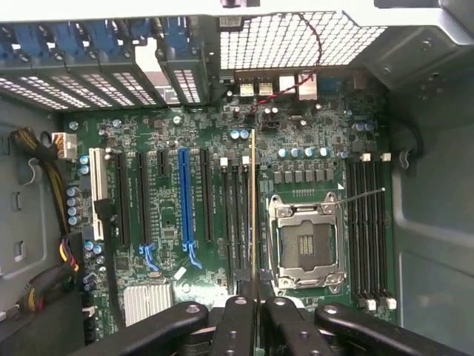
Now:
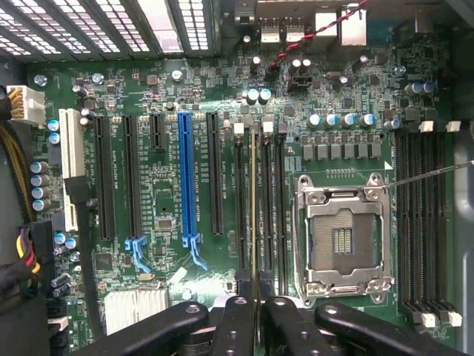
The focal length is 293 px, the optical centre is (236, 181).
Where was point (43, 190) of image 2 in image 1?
[76, 209]
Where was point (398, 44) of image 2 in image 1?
[346, 93]
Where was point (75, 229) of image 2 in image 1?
[101, 239]
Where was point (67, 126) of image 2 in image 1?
[95, 161]
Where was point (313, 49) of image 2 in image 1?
[280, 99]
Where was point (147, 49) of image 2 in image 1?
[154, 102]
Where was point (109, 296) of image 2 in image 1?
[127, 290]
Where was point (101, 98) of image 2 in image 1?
[119, 138]
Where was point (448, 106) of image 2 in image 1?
[386, 139]
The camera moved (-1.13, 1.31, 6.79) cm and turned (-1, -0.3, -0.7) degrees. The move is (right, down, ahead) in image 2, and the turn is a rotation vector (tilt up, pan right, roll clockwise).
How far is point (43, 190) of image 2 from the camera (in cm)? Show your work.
Match in image 1: (76, 209)
Lens distortion: small
Corrected for the turn = (76, 209) rotated by (1, 0.3, 0.7) degrees = (78, 202)
Shift in x = 78 - 43 = 35 px
Pixels from centre = 78 - 236 = -158 px
Depth = (focal length * move right - pixels from centre * move ahead) / shift = (293 * (-1.13) - (-158) * 6.79) / 35 = (-331.09 - (-1072.82)) / 35 = 741.73 / 35 = 21.2 cm
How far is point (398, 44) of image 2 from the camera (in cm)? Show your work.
Match in image 1: (346, 93)
Lens distortion: small
Corrected for the turn = (346, 93) rotated by (1, 0.3, 0.7) degrees = (349, 89)
Shift in x = 349 - 398 = -49 px
Pixels from centre = 349 - 236 = 113 px
Depth = (focal length * move right - pixels from centre * move ahead) / shift = (293 * (-1.13) - 113 * 6.79) / (-49) = (-331.09 - 767.27) / (-49) = -1098.36 / (-49) = 22.4 cm
